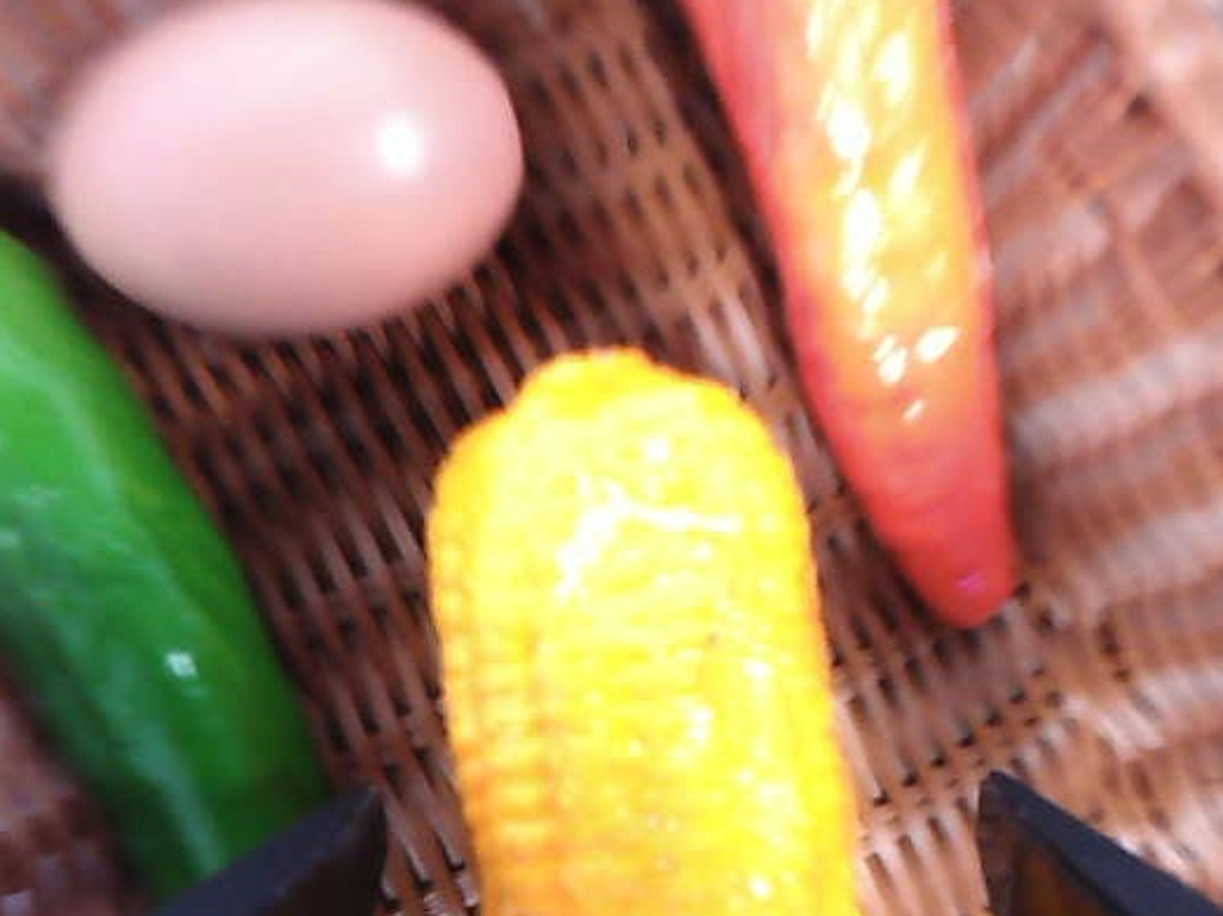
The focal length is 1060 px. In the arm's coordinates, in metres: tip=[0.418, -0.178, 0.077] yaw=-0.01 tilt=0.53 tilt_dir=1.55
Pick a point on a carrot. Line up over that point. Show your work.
Carrot: at (882, 270)
Going straight down, the gripper lands at: (693, 807)
Error right in the image ≈ 0.025 m
Error up in the image ≈ 0.069 m
Image right, in the arm's axes = (cos(yaw), sin(yaw)) = (cos(-0.01), sin(-0.01)) = (1.000, -0.010)
Image up, in the arm's axes = (-sin(yaw), cos(yaw)) = (0.010, 1.000)
Move = error right × image right + error up × image up = 0.025 × (1.000, -0.010) + 0.069 × (0.010, 1.000) = (0.026, 0.069) m
Target = tip + move = (0.418, -0.178) + (0.026, 0.069) = (0.444, -0.109) m
Distance to move = √(0.026² + 0.069²) = 0.074 m
Lined up before moving (within 0.02 m)? 0.074 ≥ 0.02, so no
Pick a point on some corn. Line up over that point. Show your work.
Corn: at (645, 764)
Going straight down, the gripper lands at: (693, 807)
Error right in the image ≈ -0.006 m
Error up in the image ≈ 0.005 m
Image right, in the arm's axes = (cos(yaw), sin(yaw)) = (cos(-0.01), sin(-0.01)) = (1.000, -0.010)
Image up, in the arm's axes = (-sin(yaw), cos(yaw)) = (0.010, 1.000)
Move = error right × image right + error up × image up = -0.006 × (1.000, -0.010) + 0.005 × (0.010, 1.000) = (-0.006, 0.005) m
Target = tip + move = (0.418, -0.178) + (-0.006, 0.005) = (0.412, -0.173) m
Distance to move = √((-0.006)² + 0.005²) = 0.008 m
Lined up before moving (within 0.02 m)? 0.008 < 0.02, so yes
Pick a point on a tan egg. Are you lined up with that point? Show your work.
Tan egg: at (279, 160)
Going straight down, the gripper lands at: (693, 807)
Error right in the image ≈ -0.053 m
Error up in the image ≈ 0.080 m
Image right, in the arm's axes = (cos(yaw), sin(yaw)) = (cos(-0.01), sin(-0.01)) = (1.000, -0.010)
Image up, in the arm's axes = (-sin(yaw), cos(yaw)) = (0.010, 1.000)
Move = error right × image right + error up × image up = -0.053 × (1.000, -0.010) + 0.080 × (0.010, 1.000) = (-0.052, 0.081) m
Target = tip + move = (0.418, -0.178) + (-0.052, 0.081) = (0.366, -0.097) m
Distance to move = √((-0.052)² + 0.081²) = 0.096 m
Lined up (within 0.02 m)? 0.096 ≥ 0.02, so no
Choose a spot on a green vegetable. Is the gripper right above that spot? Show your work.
Green vegetable: at (83, 596)
Going straight down, the gripper lands at: (693, 807)
Error right in the image ≈ -0.077 m
Error up in the image ≈ 0.025 m
Image right, in the arm's axes = (cos(yaw), sin(yaw)) = (cos(-0.01), sin(-0.01)) = (1.000, -0.010)
Image up, in the arm's axes = (-sin(yaw), cos(yaw)) = (0.010, 1.000)
Move = error right × image right + error up × image up = -0.077 × (1.000, -0.010) + 0.025 × (0.010, 1.000) = (-0.077, 0.026) m
Target = tip + move = (0.418, -0.178) + (-0.077, 0.026) = (0.341, -0.152) m
Distance to move = √((-0.077)² + 0.026²) = 0.081 m
Lined up (within 0.02 m)? 0.081 ≥ 0.02, so no
